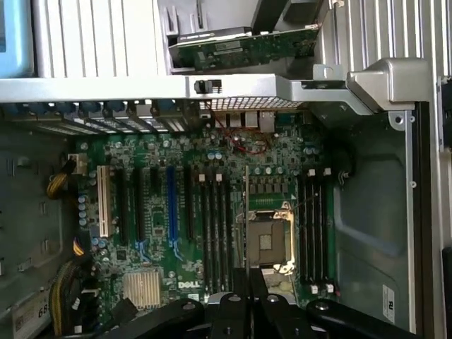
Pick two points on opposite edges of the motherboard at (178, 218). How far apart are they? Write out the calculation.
Real size ≈ 31.9 cm
Edges: (80, 226), (332, 206)
Size in pixels = √((332 - 80)² + (226 - 206)²) = 253 px
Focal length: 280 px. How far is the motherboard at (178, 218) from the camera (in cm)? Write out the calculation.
Distance from the camera = focal length × real size / size in pixels = 280 × 31.9 / 253 = 35.3 cm
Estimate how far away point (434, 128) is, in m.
0.387
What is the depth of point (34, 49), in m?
0.349
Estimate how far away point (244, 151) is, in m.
0.354
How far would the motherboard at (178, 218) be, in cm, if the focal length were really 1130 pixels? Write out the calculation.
Distance from the camera = focal length × real size / size in pixels = 1130 × 31.9 / 253 = 142.5 cm
